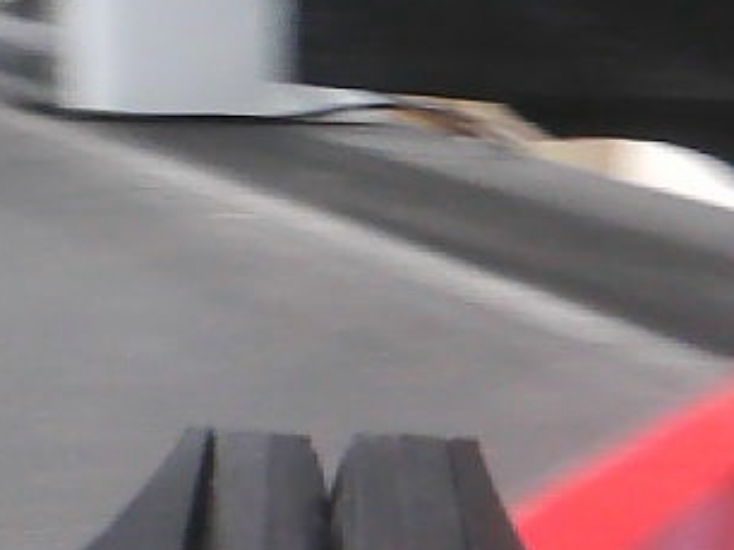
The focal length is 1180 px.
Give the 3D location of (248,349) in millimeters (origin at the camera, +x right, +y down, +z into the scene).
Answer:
(-57, 36, 566)

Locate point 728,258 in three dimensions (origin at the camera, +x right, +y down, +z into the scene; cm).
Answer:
(21.5, -1.0, 71.7)

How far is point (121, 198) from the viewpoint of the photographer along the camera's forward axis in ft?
2.454

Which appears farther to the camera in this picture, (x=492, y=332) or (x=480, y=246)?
(x=480, y=246)

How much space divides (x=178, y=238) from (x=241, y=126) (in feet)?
0.904

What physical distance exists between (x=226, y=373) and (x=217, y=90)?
1.504 ft

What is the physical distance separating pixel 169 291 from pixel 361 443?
517 mm

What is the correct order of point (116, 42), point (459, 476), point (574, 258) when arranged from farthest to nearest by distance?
point (116, 42)
point (574, 258)
point (459, 476)

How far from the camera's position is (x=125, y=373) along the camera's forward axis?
52.1 cm

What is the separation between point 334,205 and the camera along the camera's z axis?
30.09 inches

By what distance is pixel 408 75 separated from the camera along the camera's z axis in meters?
0.784

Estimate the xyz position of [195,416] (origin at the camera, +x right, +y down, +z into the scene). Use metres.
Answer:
(-0.071, 0.059, 0.487)

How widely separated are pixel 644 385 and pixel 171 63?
0.532 meters

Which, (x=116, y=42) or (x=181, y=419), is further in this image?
(x=116, y=42)

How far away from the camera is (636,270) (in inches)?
27.10

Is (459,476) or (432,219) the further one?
(432,219)

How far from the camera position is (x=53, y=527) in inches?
15.59

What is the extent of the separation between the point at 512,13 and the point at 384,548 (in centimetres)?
66.6

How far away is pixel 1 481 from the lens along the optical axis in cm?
42.3

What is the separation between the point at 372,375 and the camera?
21.64 inches

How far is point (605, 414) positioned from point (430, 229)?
27.4 centimetres

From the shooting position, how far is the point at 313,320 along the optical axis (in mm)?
605

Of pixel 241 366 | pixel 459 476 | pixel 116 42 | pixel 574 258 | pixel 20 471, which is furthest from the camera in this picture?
pixel 116 42
